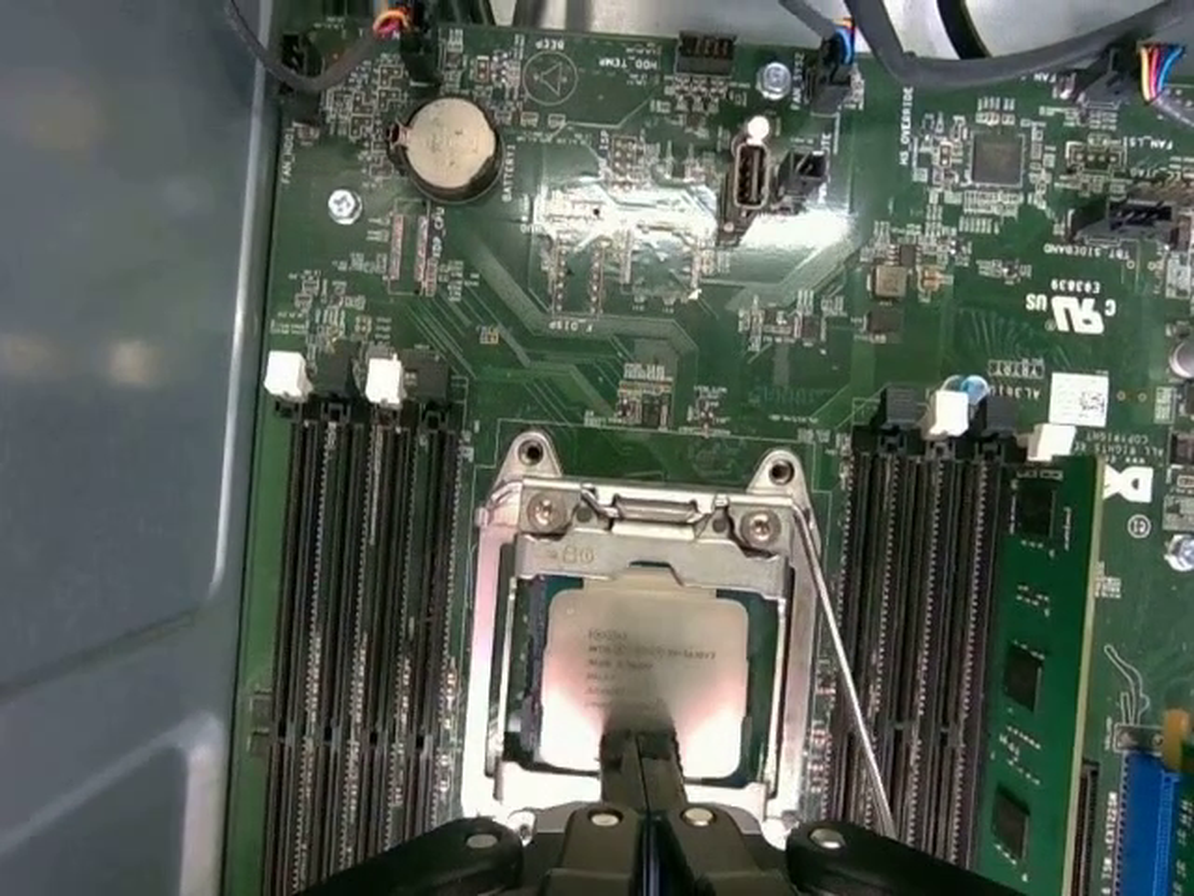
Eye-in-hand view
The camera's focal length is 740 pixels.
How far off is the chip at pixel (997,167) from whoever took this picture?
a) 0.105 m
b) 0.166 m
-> b
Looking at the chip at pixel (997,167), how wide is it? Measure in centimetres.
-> 1.1 cm
